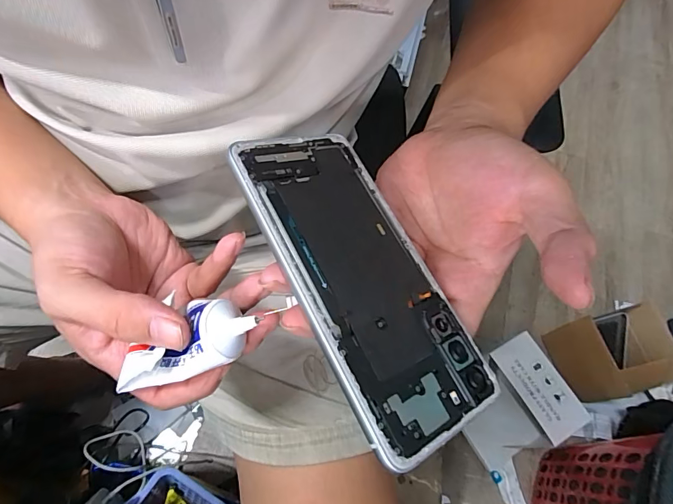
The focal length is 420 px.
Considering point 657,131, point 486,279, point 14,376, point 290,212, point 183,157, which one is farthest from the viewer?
point 657,131

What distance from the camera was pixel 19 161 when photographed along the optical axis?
0.252 metres

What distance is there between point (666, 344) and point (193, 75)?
925 mm

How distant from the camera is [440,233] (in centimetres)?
23.7

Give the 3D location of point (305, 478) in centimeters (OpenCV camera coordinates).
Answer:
(-2.5, 17.4, 32.2)

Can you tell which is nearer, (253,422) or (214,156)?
(214,156)

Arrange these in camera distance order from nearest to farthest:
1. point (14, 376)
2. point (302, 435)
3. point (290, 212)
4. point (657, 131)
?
point (290, 212) < point (302, 435) < point (14, 376) < point (657, 131)

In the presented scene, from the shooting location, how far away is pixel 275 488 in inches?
13.00

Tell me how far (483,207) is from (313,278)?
0.099 m

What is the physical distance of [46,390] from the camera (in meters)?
0.661

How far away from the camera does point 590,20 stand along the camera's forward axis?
0.999 ft

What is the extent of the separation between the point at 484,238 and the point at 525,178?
0.110 feet

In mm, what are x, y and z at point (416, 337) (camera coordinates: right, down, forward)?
(35, 37, 187)

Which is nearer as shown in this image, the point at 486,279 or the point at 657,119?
the point at 486,279

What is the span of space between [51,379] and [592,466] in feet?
2.832

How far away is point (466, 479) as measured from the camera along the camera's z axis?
0.808 m

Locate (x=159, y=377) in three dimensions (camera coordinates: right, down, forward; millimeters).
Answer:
(-89, 63, 207)

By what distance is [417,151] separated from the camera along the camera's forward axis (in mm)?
254

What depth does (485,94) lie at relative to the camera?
269 mm

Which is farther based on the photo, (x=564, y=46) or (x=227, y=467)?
(x=227, y=467)

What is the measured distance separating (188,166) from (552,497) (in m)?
0.797

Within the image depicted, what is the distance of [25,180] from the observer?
0.244 meters

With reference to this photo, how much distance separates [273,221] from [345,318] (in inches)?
2.04
